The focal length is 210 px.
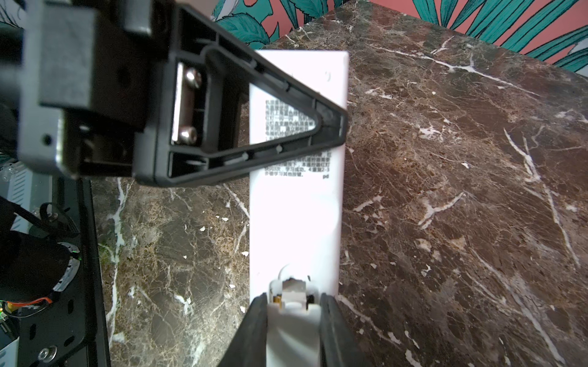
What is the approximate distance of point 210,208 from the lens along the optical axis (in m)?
0.284

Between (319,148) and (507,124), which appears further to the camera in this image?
(507,124)

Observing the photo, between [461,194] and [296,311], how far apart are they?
260 millimetres

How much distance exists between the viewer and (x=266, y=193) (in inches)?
3.72

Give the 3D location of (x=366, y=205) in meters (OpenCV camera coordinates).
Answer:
(0.092, 0.018, 0.255)

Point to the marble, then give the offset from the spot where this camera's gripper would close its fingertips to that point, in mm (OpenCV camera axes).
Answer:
(223, 219), offset (-90, -13, 179)

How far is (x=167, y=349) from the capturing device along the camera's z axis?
0.684 ft

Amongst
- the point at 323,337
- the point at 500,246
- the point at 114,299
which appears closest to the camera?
the point at 323,337

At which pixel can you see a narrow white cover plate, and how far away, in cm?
(292,330), 8.8 cm

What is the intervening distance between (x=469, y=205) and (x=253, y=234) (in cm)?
26.4

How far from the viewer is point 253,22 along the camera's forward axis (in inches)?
19.58

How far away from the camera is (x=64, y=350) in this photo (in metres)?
0.212

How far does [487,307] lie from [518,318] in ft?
0.076

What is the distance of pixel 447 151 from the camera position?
0.907 feet

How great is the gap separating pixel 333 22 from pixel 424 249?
517 millimetres

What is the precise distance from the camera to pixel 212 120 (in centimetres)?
8.7

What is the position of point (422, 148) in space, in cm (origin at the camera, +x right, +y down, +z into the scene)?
(18.1, -5.4, 28.4)

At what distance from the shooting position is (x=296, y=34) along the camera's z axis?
49.2 centimetres

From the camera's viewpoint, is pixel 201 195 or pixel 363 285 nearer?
pixel 363 285
